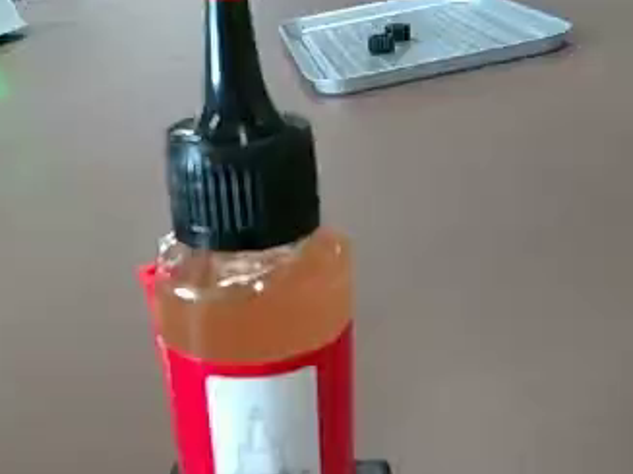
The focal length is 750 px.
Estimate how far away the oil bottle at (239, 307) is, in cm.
11.2
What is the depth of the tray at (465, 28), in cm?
60.1
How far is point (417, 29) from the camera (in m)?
0.660
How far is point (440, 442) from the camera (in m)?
0.209
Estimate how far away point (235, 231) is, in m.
0.104
